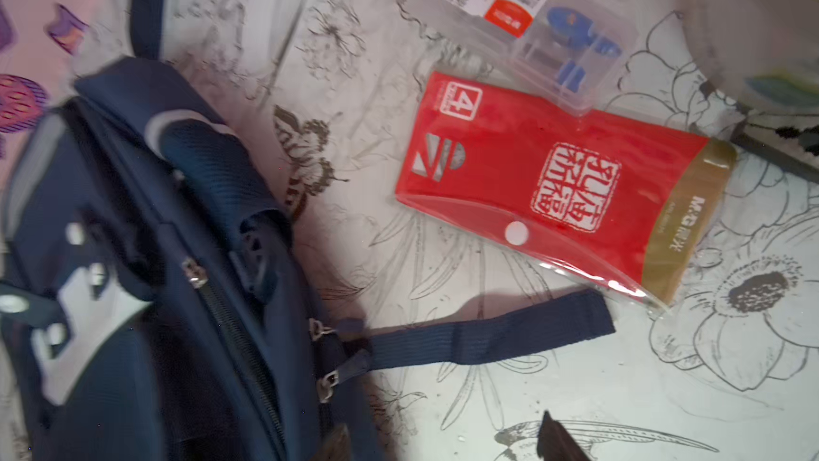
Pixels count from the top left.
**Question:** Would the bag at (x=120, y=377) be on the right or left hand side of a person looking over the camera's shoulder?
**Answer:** left

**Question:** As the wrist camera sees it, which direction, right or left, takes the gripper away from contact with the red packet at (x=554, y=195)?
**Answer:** left

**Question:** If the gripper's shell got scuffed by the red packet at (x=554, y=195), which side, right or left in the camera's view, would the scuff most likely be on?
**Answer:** right

